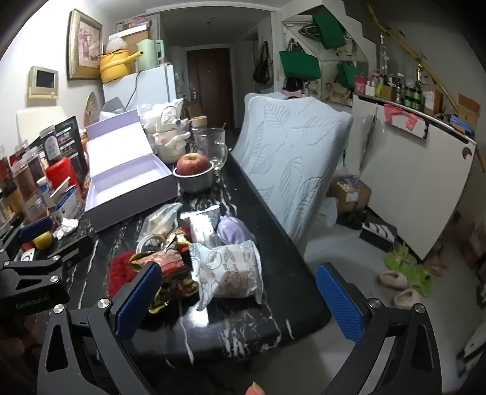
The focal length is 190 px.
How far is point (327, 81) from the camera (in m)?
1.75
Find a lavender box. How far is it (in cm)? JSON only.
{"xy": [130, 180], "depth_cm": 51.0}
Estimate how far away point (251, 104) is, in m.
0.61
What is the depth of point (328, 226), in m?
1.36
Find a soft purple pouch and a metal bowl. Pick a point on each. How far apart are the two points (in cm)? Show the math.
Soft purple pouch: at (231, 231), depth: about 26.0 cm
Metal bowl: at (194, 183), depth: about 39.2 cm
Gap across the image: about 12.0 cm
Depth gap = 39.2 - 26.0 = 13.2 cm
Distance = sqrt(gap across the image^2 + depth gap^2) = sqrt(12.0^2 + 13.2^2) = 17.8 cm
